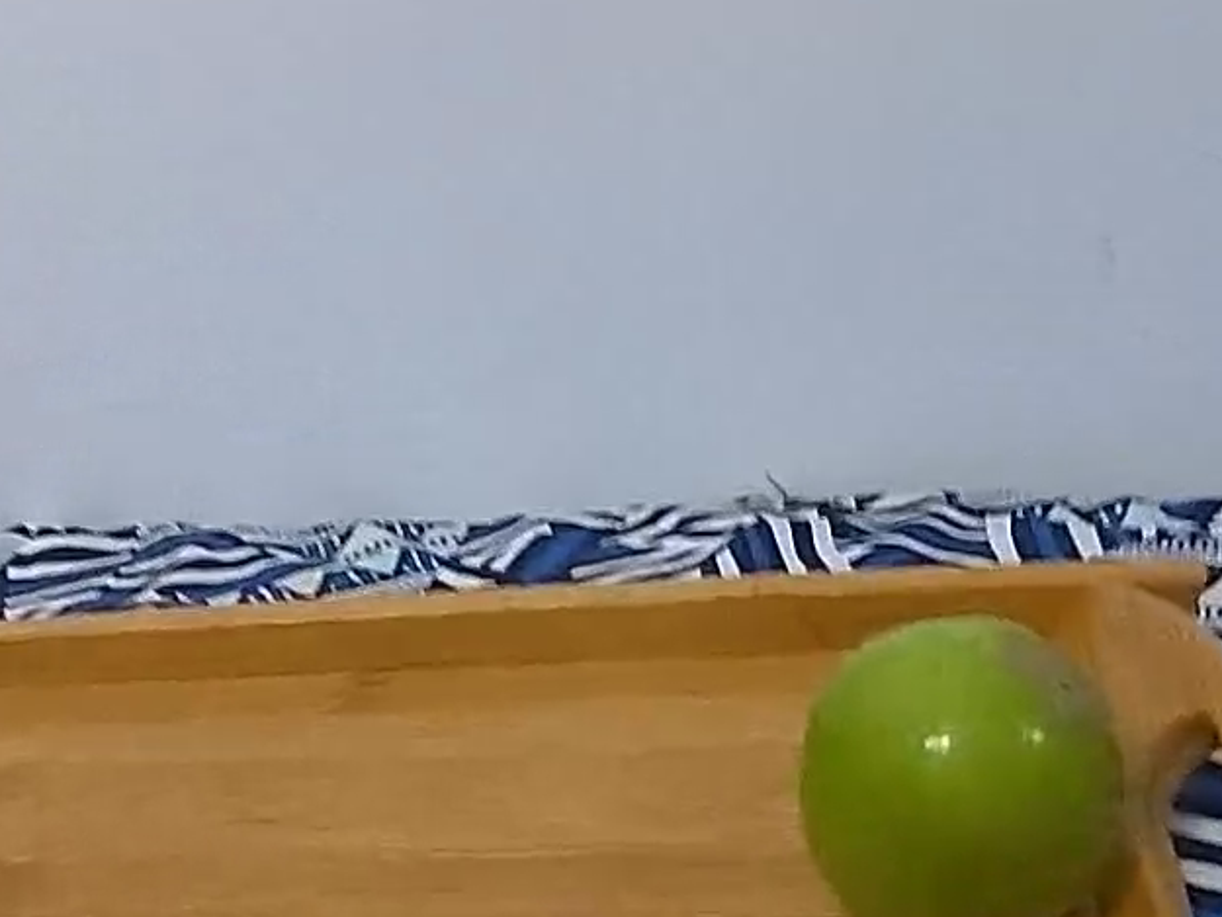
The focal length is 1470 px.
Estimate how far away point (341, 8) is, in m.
0.473
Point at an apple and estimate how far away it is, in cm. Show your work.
Position in the image: (960, 745)
Opposite edges: (800, 786), (1123, 786)
Apparent span = 1123 - 800 = 323 px
True span ~ 5.5 cm
Depth = focal length * true span / apparent span = 1470 * 5.5 / 323 = 25.0 cm
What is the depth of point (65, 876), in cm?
30.4
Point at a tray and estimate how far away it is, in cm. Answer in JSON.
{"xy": [135, 853], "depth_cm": 30.8}
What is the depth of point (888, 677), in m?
0.243
